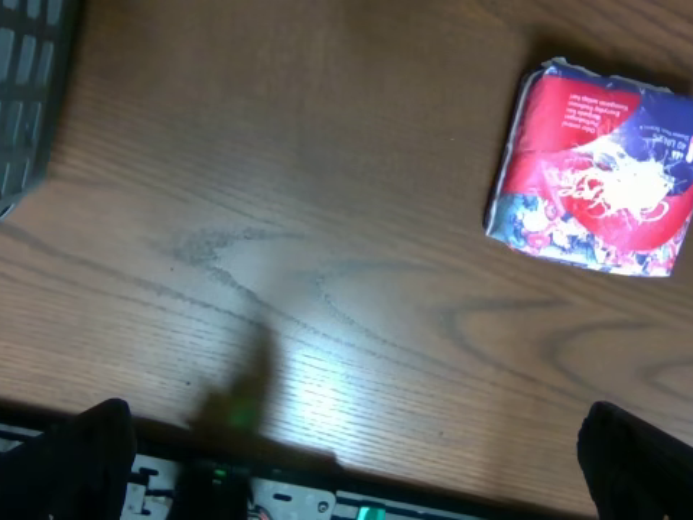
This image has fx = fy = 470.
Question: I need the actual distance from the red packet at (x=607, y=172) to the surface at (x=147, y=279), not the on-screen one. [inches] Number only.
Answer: 13.2

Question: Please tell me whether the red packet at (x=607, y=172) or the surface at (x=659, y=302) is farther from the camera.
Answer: surface at (x=659, y=302)

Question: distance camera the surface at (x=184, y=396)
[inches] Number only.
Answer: 15.3

